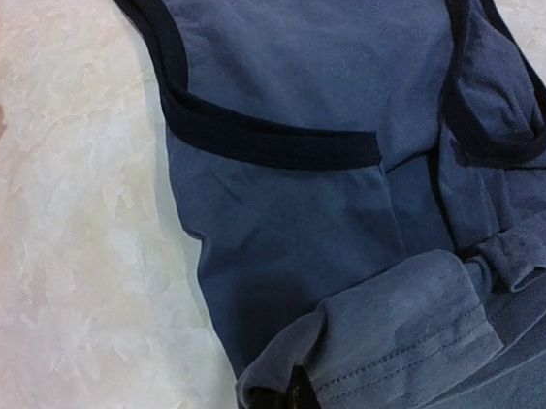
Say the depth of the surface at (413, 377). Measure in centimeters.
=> The estimated depth of the surface at (413, 377) from the camera is 9.7 cm.
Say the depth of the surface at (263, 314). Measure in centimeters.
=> The estimated depth of the surface at (263, 314) from the camera is 16.3 cm.
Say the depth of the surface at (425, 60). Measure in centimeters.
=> The estimated depth of the surface at (425, 60) from the camera is 18.7 cm.
